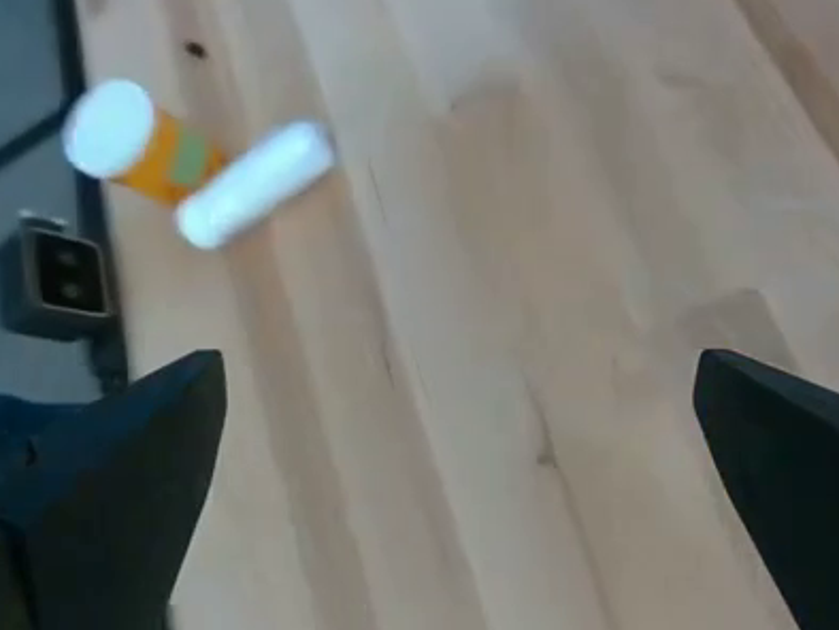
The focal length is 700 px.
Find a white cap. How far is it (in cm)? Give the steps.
Pixel: (111, 120)
Edge pixels: (86, 173), (131, 82)
Size in pixels = √((131 - 86)² + (173 - 82)²) = 102 px
Physical size ≈ 4.5 cm
Distance = focal length · physical size / size in pixels = 700 · 4.5 / 102 = 30.9 cm
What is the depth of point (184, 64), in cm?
39.1
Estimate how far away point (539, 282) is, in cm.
27.9
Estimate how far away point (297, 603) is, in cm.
28.6
